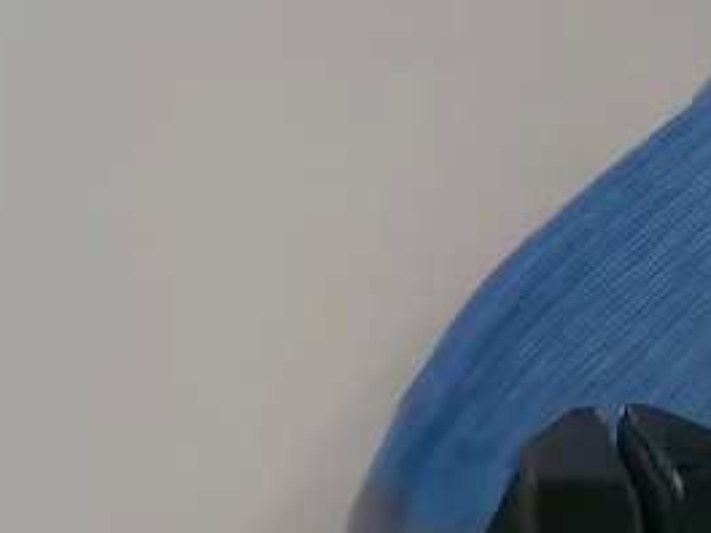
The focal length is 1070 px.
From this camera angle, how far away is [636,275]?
0.133 m

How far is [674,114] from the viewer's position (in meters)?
0.161

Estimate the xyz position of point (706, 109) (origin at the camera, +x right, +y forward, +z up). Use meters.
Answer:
(0.052, 0.156, 0.024)

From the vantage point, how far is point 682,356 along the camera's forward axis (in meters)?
0.125

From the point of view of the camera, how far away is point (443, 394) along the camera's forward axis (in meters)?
0.122

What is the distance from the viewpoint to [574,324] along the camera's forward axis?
0.418 feet

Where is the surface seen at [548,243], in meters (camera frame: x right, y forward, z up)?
(0.025, 0.137, 0.003)

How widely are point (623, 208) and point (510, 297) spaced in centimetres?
2.3

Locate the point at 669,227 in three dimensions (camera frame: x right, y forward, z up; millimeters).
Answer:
(42, 139, 5)

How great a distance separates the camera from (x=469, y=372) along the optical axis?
12.3 cm

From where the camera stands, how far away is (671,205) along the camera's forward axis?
0.142 meters

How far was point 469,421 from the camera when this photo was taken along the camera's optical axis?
11.7cm

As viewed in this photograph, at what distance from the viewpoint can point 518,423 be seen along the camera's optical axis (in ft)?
0.383
